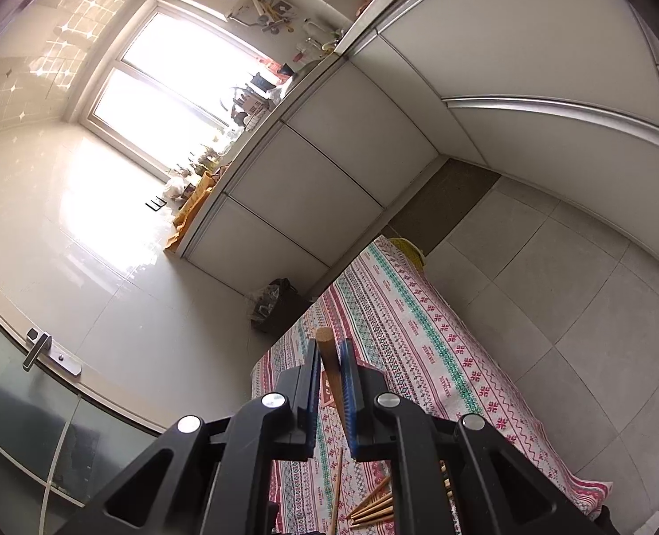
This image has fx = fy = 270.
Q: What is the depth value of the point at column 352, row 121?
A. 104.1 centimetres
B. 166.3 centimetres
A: A
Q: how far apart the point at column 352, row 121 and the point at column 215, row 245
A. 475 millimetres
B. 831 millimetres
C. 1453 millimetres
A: B
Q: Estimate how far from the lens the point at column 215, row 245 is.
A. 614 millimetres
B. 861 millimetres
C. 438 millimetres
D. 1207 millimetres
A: D
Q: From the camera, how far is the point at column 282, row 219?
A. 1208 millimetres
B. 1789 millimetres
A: A
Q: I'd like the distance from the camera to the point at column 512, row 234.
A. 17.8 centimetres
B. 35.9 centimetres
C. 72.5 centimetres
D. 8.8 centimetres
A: C
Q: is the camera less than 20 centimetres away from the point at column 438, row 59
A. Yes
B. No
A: B
